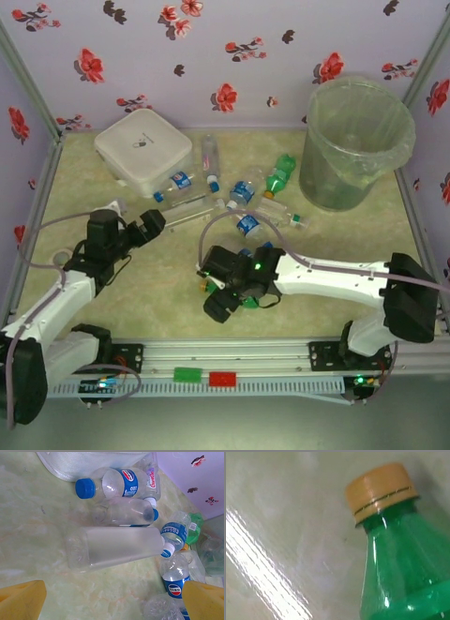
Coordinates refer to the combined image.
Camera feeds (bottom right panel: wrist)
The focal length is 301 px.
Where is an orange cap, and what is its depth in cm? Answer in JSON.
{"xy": [378, 489], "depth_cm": 12.5}
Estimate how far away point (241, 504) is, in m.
0.17
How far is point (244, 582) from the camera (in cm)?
17.8
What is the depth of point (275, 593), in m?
0.18
